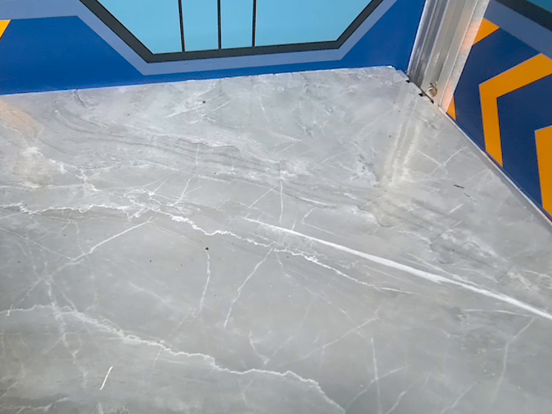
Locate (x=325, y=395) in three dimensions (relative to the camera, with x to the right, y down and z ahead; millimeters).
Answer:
(22, 84, 190)

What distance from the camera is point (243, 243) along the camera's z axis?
25.7 cm

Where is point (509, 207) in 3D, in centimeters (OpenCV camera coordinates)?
(15.7, 0.2, 30.4)

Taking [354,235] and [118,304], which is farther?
[354,235]

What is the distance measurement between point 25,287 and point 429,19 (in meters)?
0.444

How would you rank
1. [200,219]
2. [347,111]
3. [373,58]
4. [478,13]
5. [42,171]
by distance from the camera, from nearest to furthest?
[200,219] < [42,171] < [347,111] < [478,13] < [373,58]

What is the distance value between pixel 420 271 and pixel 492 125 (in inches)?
9.52

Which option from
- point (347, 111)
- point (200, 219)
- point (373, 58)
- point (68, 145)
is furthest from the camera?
point (373, 58)

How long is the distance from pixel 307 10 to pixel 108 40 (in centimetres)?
20.0

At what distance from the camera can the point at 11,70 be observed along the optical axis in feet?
1.284

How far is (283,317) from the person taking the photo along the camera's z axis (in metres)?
0.220

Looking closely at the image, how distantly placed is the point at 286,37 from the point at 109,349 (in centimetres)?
35.5

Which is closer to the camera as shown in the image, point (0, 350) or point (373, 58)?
point (0, 350)

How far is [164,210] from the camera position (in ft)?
0.897

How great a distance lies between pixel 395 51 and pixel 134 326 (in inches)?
16.15

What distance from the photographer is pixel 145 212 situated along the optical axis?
0.888 ft

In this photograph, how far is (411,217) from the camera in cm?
28.8

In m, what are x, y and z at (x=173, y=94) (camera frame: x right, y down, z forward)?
(-0.101, -0.099, 0.393)

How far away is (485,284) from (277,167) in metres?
0.155

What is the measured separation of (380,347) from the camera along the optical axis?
0.694ft

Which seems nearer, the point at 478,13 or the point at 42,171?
the point at 42,171

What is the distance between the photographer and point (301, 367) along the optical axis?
19.9 cm

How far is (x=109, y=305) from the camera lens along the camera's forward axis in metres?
0.213
